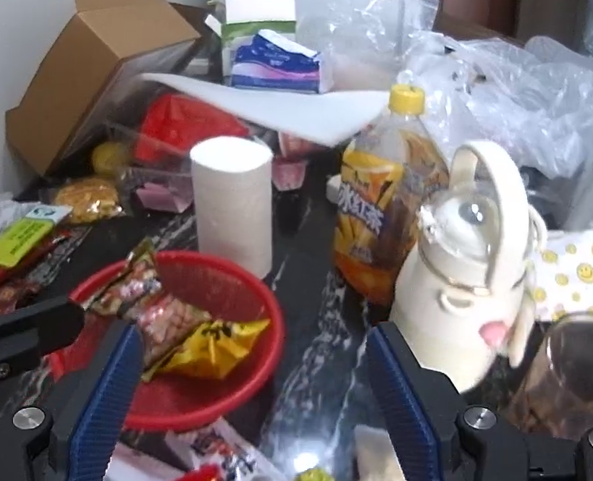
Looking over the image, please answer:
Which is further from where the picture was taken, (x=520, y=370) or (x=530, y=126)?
(x=530, y=126)

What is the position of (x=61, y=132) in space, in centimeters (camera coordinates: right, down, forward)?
(-29.9, -13.6, 50.2)

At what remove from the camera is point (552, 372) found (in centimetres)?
22.9

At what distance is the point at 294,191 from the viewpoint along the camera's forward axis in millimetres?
585

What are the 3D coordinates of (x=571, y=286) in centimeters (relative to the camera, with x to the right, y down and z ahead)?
(27.4, 4.9, 38.2)

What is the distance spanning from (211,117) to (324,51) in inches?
8.37

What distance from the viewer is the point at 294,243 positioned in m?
0.496

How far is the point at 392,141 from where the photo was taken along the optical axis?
347 mm

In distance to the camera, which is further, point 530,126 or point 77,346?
point 530,126

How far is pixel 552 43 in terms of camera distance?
0.705 m

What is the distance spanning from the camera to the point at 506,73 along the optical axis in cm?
69.7

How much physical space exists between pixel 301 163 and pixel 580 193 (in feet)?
1.322

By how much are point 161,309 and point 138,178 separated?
252mm

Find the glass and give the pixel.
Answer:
(583, 377)

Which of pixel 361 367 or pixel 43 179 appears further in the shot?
pixel 43 179

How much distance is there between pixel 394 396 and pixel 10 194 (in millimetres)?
585

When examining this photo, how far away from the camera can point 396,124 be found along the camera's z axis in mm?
348

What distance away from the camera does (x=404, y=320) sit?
1.034ft
